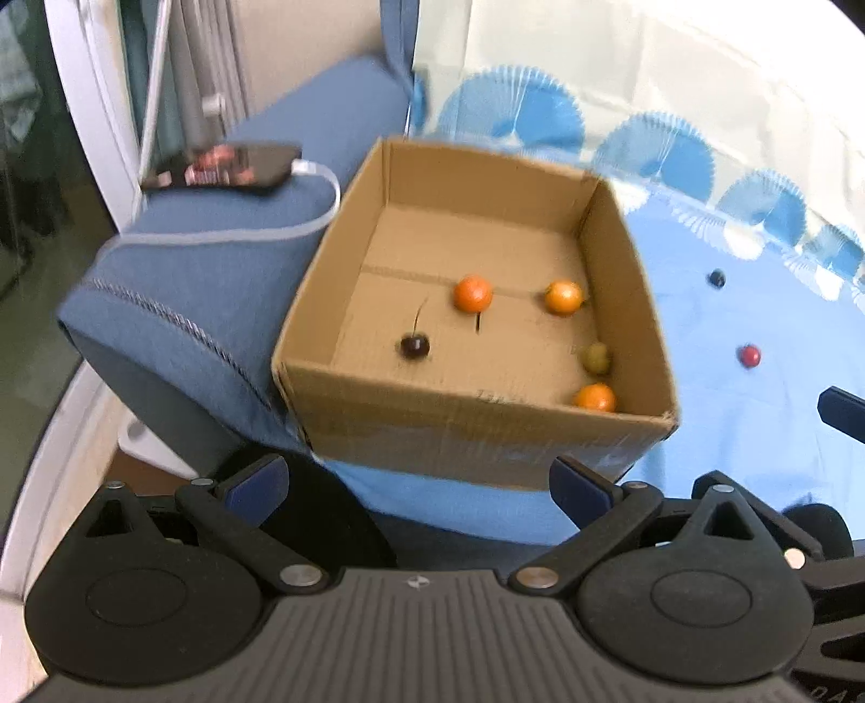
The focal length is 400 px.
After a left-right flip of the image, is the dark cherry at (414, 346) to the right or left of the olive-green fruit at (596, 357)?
Right.

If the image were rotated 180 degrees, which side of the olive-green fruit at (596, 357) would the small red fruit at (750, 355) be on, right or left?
Left.

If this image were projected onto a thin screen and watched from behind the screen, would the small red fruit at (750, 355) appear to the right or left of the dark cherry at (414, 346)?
Left.

